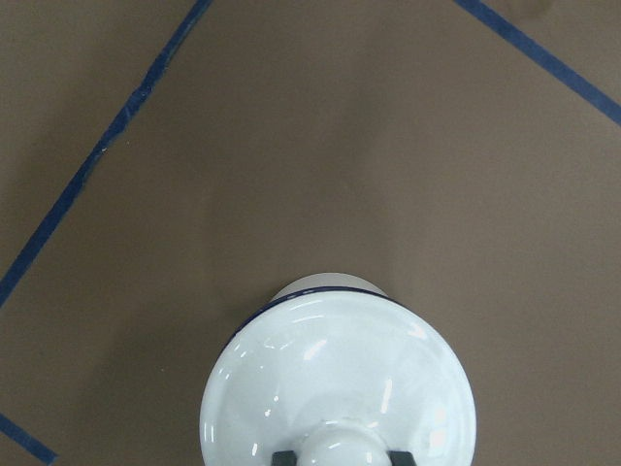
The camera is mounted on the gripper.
What's the depth to the white domed lid at (340, 378)?
A) 69.9 centimeters
B) 16.6 centimeters
C) 34.1 centimeters
B)
What's the z-distance of the surface at (95, 29) from the camera?
A) 18.8 centimeters
B) 28.3 centimeters
B)
So how far away from us is the surface at (344, 375) in this picture?
A) 10.7 centimeters
B) 25.9 centimeters
C) 16.7 centimeters
C)
